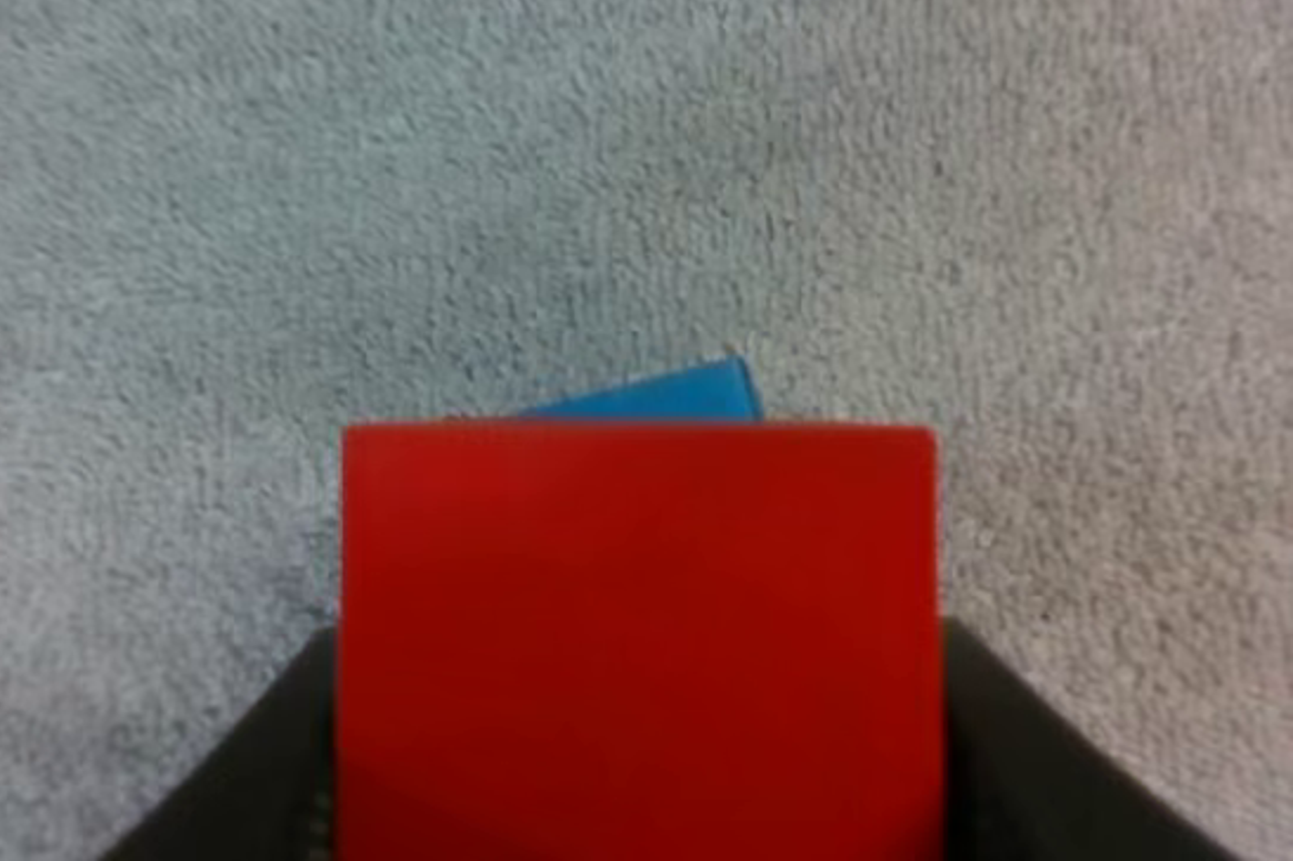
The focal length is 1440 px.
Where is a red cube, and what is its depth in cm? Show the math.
Location: (637, 635)
Endpoints: (339, 639), (939, 639)
Size in pixels = 939 − 339 = 600 px
Physical size ≈ 3.8 cm
Depth = focal length × physical size / size in pixels = 1440 × 3.8 / 600 = 9.1 cm
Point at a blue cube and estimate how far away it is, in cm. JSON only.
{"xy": [667, 400], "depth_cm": 16.9}
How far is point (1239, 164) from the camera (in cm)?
21.2
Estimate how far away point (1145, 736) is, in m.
0.197
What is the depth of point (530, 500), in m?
0.092
